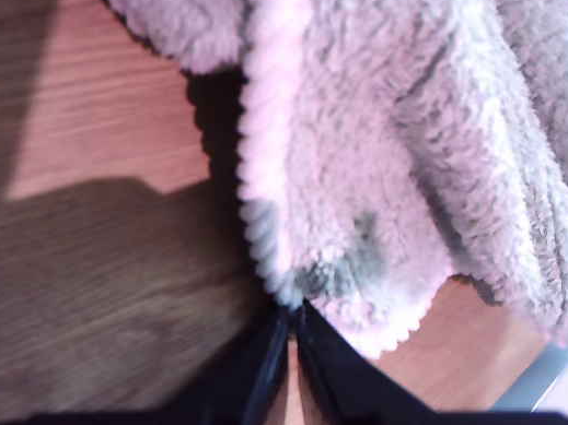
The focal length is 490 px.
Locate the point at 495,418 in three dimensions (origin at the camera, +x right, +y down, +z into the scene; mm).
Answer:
(24, 23, 57)

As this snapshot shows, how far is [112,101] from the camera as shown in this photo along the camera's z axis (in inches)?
3.85

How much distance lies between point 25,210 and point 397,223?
0.300 ft

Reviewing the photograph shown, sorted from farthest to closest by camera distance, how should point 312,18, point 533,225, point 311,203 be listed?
point 533,225
point 311,203
point 312,18

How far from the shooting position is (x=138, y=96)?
101 mm

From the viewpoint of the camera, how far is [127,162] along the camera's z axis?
0.101 meters

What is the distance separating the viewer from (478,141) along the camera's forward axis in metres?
0.117

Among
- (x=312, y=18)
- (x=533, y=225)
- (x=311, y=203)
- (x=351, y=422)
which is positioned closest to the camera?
(x=351, y=422)

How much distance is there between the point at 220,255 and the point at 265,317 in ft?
0.060

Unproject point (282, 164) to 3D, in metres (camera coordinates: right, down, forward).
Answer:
(0.000, -0.011, 0.109)

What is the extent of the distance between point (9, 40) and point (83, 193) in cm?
3.0

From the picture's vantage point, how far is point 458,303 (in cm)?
19.2

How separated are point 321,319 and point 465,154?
0.052 metres

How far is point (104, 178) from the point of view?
0.099 metres

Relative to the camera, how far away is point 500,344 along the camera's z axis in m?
0.220

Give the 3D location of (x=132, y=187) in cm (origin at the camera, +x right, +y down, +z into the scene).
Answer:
(-3.2, -0.5, 10.3)

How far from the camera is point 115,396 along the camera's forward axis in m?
0.106

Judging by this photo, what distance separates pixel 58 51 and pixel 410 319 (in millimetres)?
116

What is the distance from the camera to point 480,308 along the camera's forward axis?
205 mm

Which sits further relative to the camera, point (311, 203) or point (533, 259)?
point (533, 259)

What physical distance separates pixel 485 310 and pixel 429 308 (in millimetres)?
42

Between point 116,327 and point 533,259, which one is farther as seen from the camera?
point 533,259
